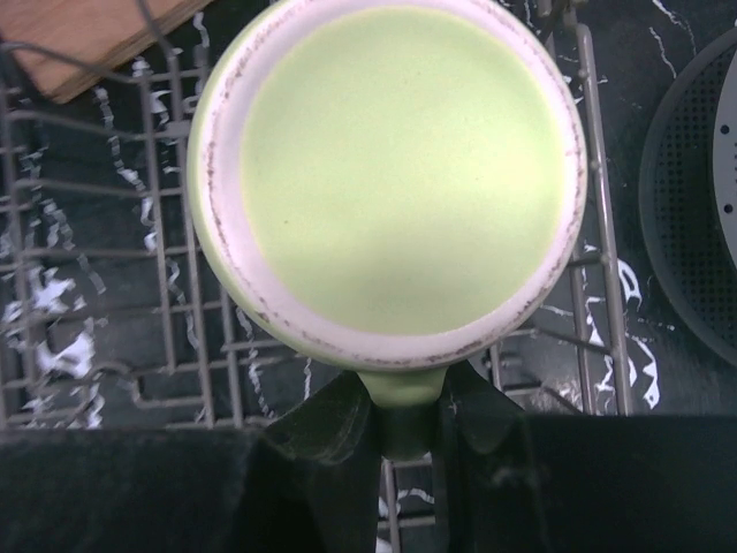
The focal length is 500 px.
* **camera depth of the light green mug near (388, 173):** 0.080 m
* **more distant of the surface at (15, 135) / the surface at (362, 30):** the surface at (15, 135)
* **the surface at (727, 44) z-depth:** 0.236 m
